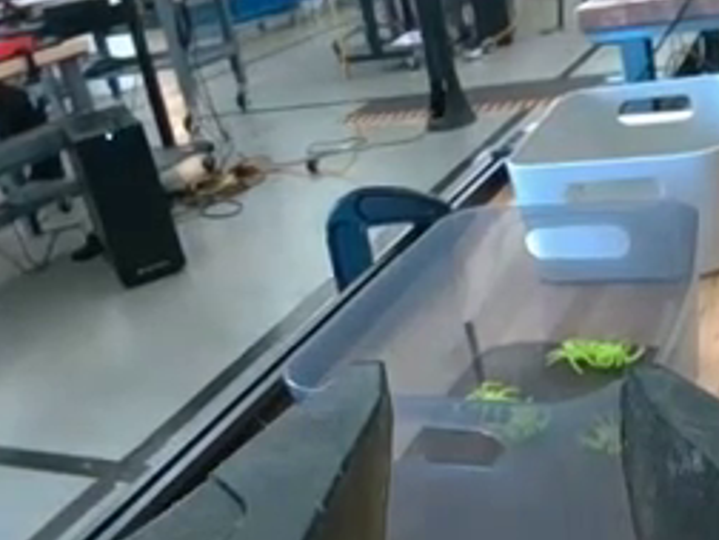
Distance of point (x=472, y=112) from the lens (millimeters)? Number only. 4592
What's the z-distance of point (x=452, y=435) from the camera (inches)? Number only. 13.5
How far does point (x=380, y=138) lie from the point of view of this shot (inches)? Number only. 180.1
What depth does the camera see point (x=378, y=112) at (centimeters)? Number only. 505.4
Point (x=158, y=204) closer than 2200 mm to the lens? No
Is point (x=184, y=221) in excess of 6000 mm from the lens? No
